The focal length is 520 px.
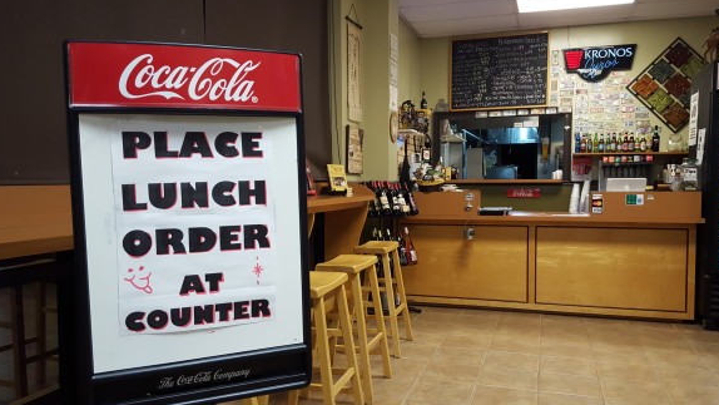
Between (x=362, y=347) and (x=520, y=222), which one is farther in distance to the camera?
(x=520, y=222)

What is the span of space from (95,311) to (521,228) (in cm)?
383

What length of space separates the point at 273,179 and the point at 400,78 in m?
4.98

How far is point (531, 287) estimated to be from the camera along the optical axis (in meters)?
4.34

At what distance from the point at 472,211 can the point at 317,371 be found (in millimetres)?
2301

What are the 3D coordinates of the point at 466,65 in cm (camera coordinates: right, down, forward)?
(134, -171, 648)

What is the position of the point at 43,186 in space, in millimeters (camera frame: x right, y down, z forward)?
(-1203, -62, 1974)

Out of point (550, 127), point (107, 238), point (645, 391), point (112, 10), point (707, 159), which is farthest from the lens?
point (550, 127)

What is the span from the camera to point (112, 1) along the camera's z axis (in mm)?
2276

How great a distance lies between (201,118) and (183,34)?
1.83 meters

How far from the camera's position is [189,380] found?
106 cm

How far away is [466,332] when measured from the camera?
384cm

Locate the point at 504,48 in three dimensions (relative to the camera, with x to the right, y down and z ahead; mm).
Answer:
(1761, -1875, 6296)

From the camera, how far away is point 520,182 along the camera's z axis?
6375mm

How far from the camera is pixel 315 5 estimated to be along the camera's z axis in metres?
4.02

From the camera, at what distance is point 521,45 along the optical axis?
624 centimetres

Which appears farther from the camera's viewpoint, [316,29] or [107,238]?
[316,29]

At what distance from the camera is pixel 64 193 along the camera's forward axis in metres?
2.03

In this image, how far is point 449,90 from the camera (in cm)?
660

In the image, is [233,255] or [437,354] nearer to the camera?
[233,255]

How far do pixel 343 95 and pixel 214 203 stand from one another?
11.0ft

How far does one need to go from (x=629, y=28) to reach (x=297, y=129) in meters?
6.06

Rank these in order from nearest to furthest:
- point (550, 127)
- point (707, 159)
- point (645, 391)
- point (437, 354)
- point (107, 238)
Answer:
point (107, 238), point (645, 391), point (437, 354), point (707, 159), point (550, 127)
